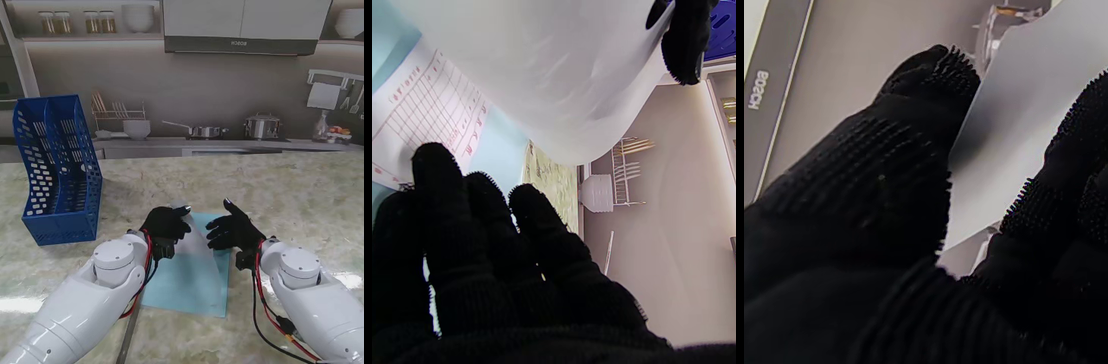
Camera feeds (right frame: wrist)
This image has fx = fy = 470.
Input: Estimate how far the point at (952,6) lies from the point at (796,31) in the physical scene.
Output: 8.0 inches.
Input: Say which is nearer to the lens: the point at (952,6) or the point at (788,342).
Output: The point at (788,342).
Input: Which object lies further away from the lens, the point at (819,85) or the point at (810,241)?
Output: The point at (819,85).
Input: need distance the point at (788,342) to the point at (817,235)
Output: 0.6 inches.
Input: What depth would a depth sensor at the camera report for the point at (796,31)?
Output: 24.9 inches.
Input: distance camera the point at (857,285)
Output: 2.4 inches.
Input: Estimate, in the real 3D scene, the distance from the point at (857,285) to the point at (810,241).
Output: 0.4 inches.
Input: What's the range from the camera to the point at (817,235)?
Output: 2.7 inches.
